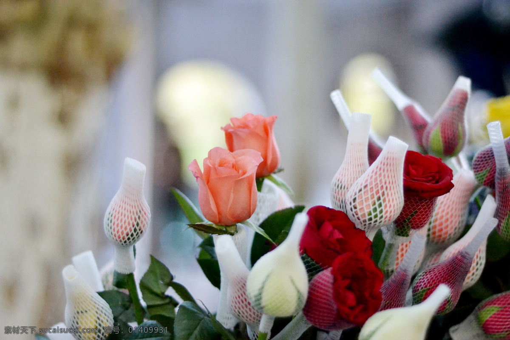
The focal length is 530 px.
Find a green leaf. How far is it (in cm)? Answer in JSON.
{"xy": [273, 230], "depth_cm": 49.5}
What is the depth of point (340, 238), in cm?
38.2
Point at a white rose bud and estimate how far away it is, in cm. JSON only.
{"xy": [281, 276], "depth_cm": 35.4}
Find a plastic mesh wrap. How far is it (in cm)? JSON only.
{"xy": [127, 216], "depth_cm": 43.1}
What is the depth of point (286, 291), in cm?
35.8
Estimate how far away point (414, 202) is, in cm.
42.7
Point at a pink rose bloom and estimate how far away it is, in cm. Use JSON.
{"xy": [227, 185], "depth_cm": 40.9}
